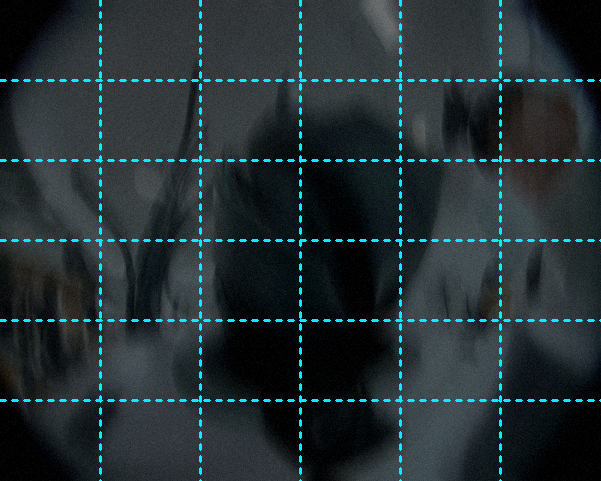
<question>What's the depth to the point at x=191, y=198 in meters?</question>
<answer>1.93</answer>
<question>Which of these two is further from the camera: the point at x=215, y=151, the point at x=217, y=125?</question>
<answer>point at x=215, y=151</answer>
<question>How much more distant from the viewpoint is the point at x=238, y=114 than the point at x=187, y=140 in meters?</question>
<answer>1.47</answer>
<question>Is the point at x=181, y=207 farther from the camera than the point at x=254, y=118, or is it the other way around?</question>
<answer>point at x=254, y=118</answer>
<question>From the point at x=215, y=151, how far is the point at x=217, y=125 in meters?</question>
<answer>0.53</answer>
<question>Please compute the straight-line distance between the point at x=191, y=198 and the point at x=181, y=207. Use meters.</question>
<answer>2.43</answer>
